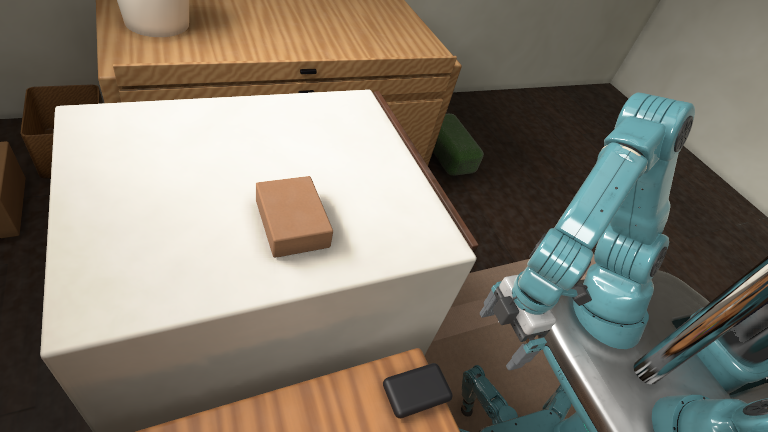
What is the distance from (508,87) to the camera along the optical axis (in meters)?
3.633

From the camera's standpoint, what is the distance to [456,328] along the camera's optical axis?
204.5 centimetres

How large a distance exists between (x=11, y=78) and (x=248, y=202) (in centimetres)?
199.3

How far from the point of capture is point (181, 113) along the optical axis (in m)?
1.276

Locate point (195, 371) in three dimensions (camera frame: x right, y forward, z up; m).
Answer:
(-0.403, 1.010, -0.332)

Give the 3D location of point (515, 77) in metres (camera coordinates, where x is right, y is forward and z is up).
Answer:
(0.996, 3.582, 1.049)

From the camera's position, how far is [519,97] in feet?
11.774

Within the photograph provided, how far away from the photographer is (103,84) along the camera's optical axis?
149.2 cm

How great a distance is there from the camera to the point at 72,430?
1525 millimetres

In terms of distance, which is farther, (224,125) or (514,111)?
(514,111)

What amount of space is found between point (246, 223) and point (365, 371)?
42.3 cm

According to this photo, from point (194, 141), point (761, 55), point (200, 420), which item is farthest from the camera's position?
point (761, 55)

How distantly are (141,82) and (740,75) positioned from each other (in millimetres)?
3589

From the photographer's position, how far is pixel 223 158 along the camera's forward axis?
3.901 feet

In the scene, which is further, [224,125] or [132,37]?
[132,37]

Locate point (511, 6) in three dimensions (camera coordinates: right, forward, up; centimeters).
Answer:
(83.2, 308.6, 136.8)

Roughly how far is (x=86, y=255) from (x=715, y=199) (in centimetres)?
358.1

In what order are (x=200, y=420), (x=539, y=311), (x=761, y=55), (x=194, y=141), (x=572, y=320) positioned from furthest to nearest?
1. (x=761, y=55)
2. (x=194, y=141)
3. (x=572, y=320)
4. (x=200, y=420)
5. (x=539, y=311)

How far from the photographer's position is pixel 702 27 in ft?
10.898

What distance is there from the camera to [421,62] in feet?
6.198

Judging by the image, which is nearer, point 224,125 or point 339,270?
point 339,270

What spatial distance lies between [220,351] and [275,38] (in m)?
1.303

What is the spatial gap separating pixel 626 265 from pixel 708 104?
124.46 inches
